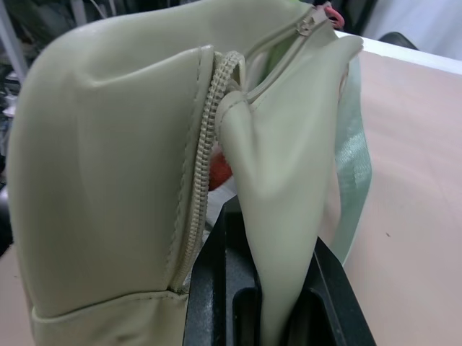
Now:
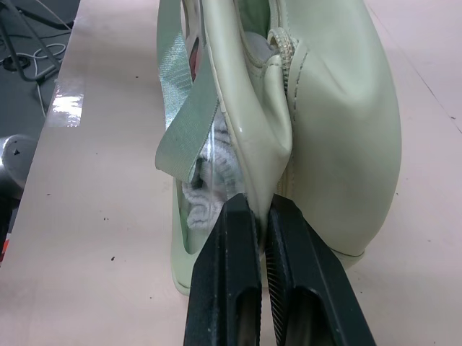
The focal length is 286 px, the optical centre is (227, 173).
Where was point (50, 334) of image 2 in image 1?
out of view
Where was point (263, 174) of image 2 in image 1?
moved
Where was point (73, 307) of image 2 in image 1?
out of view
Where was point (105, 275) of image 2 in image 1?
out of view
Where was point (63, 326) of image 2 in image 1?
out of view
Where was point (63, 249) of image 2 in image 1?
out of view
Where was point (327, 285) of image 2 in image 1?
on the gripper
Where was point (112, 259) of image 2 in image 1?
out of view
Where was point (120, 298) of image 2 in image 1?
out of view
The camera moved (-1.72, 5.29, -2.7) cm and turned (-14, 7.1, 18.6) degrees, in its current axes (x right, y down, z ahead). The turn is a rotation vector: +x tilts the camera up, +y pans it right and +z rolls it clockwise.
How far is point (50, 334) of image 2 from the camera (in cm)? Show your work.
Match in image 1: out of view, so can't triangulate
Depth ≈ 15.6 cm
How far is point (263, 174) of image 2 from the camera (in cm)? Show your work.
Match in image 1: it moved, so can't triangulate
Depth ≈ 7.7 cm
